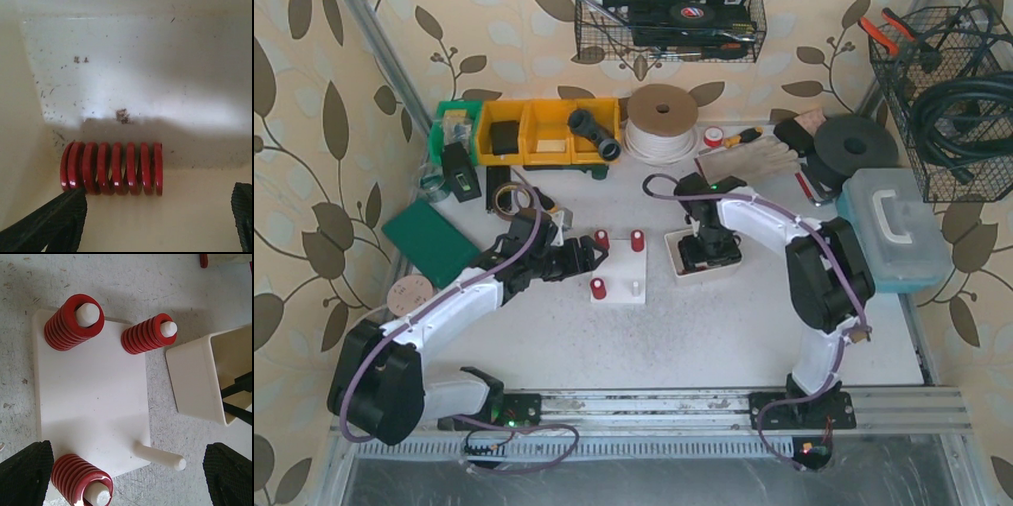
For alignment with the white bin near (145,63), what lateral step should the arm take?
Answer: Maybe 0.6 cm left.
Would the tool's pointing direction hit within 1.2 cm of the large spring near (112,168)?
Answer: No
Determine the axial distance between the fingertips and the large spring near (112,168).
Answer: It's 2.2 cm.
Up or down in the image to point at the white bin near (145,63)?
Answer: Camera frame says up.
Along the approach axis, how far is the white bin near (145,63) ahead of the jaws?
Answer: Approx. 4.0 cm.
